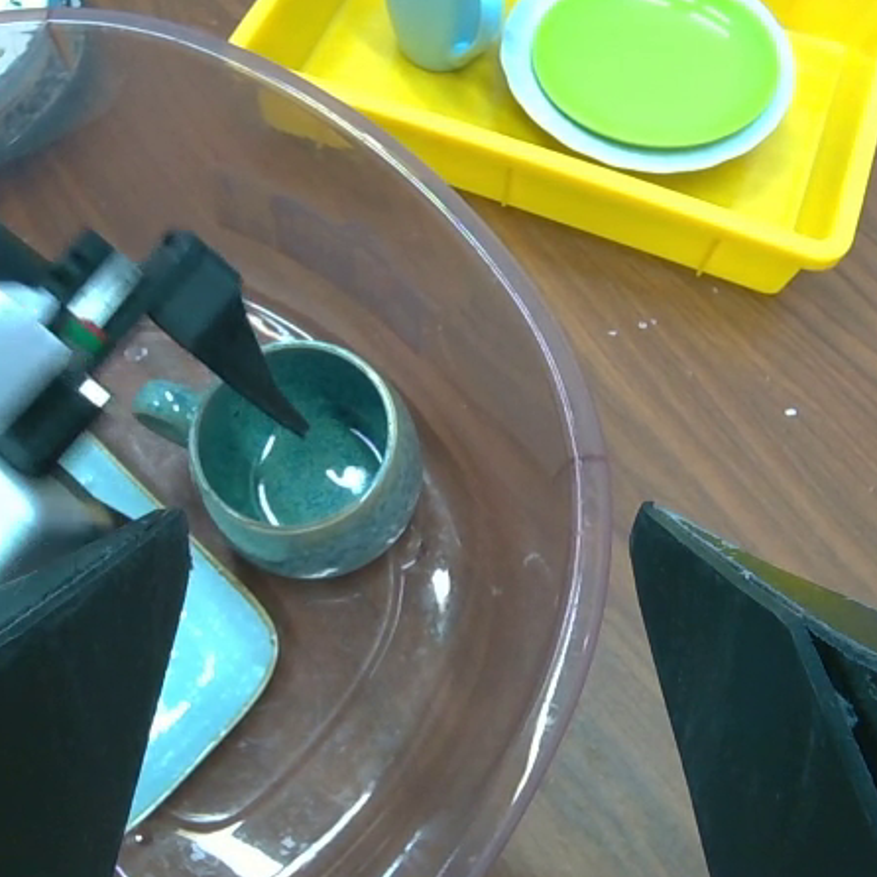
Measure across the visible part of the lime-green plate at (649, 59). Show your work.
Real span ≈ 15.0 cm
Edges: (533, 59), (777, 59)
Span in pixels = 777 - 533 = 244 px
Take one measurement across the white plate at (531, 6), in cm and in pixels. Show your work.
Real span ≈ 17.9 cm
Edges: (502, 63), (793, 63)
Span in pixels = 793 - 502 = 291 px
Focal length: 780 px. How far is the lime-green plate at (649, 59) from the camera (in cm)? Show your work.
Distance = focal length × real span / span in pixels = 780 × 15.0 / 244 = 48.0 cm
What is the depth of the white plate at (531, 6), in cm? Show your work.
Distance = focal length × real span / span in pixels = 780 × 17.9 / 291 = 48.0 cm
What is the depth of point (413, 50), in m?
0.514
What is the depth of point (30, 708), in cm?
8.9
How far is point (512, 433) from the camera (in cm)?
31.7
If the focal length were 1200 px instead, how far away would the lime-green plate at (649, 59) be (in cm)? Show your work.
Distance = focal length × real span / span in pixels = 1200 × 15.0 / 244 = 73.8 cm
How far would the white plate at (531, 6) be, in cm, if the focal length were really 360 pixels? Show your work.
Distance = focal length × real span / span in pixels = 360 × 17.9 / 291 = 22.1 cm
